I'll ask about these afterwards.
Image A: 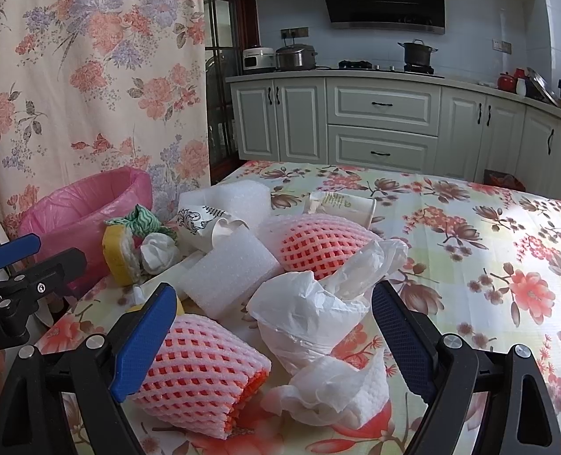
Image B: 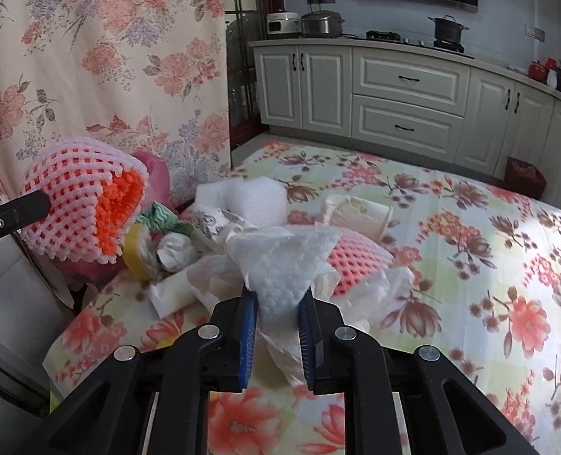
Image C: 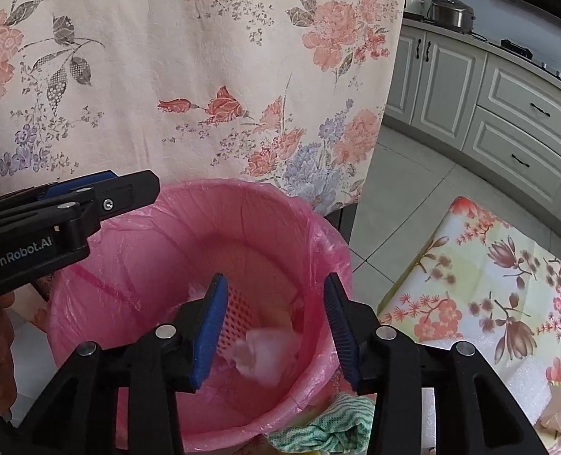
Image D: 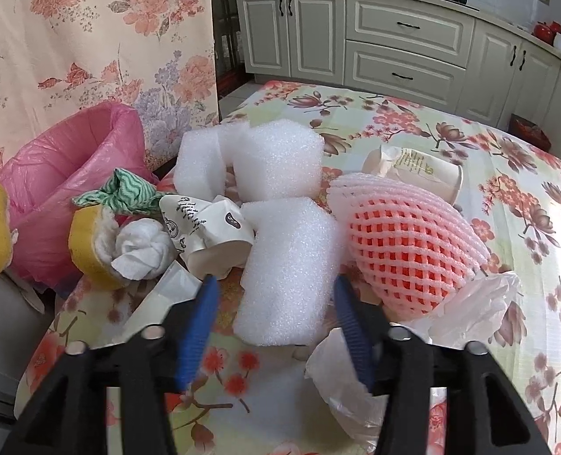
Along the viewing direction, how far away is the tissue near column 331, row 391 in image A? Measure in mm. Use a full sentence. From the lens, the tissue near column 331, row 391 in image A is about 132 mm away.
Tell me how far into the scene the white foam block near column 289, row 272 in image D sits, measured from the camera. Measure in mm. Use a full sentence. The camera is separated from the white foam block near column 289, row 272 in image D by 148 mm.
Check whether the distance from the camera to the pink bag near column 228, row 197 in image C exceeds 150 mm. Yep
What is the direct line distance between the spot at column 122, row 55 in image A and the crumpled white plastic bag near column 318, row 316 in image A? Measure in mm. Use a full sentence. The vector from the spot at column 122, row 55 in image A to the crumpled white plastic bag near column 318, row 316 in image A has a length of 662 mm.
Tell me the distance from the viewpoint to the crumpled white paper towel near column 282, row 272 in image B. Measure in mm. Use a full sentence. Relative to the camera, the crumpled white paper towel near column 282, row 272 in image B sits at a depth of 103 mm.
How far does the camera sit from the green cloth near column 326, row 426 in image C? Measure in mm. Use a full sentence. The z-distance from the camera to the green cloth near column 326, row 426 in image C is 127 mm.
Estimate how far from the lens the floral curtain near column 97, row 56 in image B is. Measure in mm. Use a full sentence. From where the picture was taken, the floral curtain near column 97, row 56 in image B is about 369 mm away.
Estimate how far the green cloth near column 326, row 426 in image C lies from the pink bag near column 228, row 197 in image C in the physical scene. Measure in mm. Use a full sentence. The 3D distance between the pink bag near column 228, row 197 in image C and the green cloth near column 326, row 426 in image C comes to 216 mm.
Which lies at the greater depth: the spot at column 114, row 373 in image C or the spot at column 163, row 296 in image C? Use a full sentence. Of the spot at column 114, row 373 in image C and the spot at column 163, row 296 in image C, the one with the larger depth is the spot at column 163, row 296 in image C.
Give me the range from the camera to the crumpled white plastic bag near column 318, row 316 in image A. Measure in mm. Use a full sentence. The camera is separated from the crumpled white plastic bag near column 318, row 316 in image A by 182 mm.
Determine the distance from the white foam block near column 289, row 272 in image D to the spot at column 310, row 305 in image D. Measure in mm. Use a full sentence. Taking depth into account, the white foam block near column 289, row 272 in image D and the spot at column 310, row 305 in image D are 22 mm apart.
